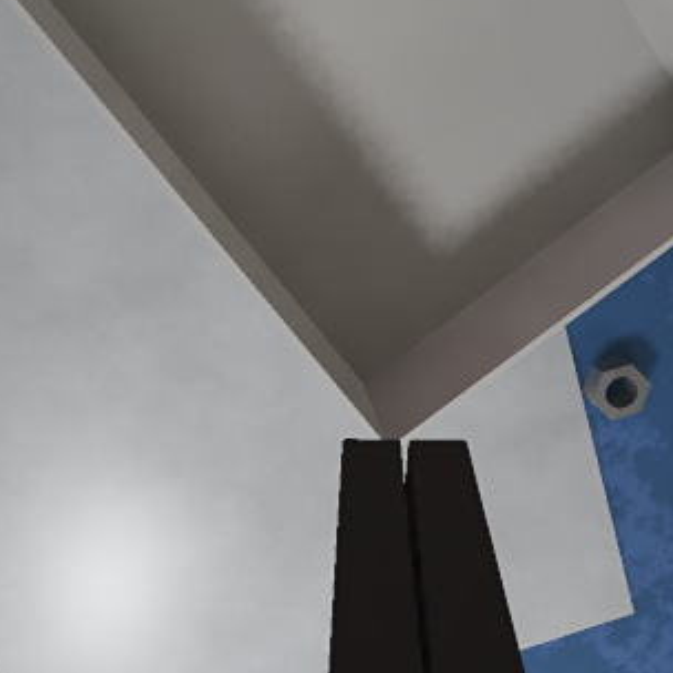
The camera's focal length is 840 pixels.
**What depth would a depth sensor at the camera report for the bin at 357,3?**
35.3cm

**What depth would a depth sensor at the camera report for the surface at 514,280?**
38.5cm

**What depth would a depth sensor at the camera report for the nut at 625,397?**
41.8cm

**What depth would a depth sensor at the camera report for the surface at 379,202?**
37.8cm

